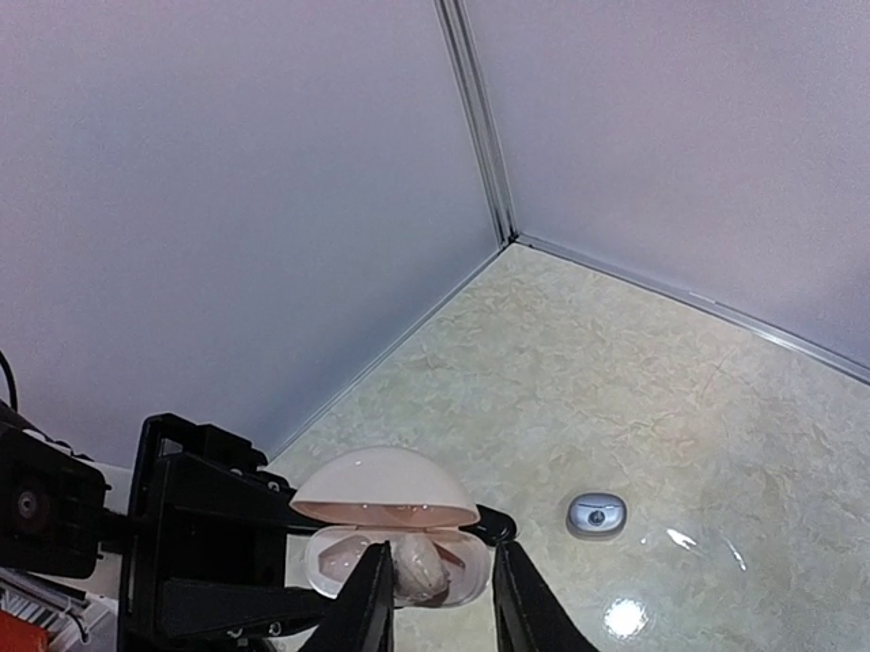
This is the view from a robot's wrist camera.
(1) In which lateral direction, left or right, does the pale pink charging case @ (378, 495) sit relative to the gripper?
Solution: left
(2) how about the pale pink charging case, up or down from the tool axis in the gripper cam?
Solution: up
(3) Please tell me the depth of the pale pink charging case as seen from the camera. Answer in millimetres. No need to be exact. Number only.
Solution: 99
